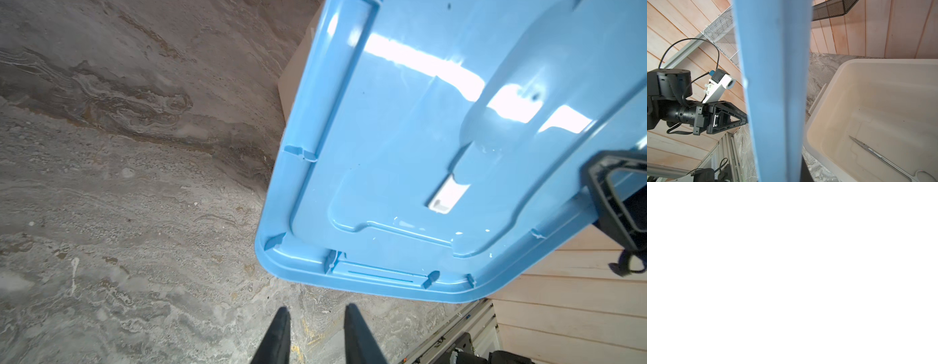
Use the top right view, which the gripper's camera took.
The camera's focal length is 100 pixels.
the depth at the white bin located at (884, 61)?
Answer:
I'd say 0.237 m.
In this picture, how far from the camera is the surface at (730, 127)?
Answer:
Somewhere near 0.247 m.
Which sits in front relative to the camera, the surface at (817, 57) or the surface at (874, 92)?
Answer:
The closer one is the surface at (874, 92).
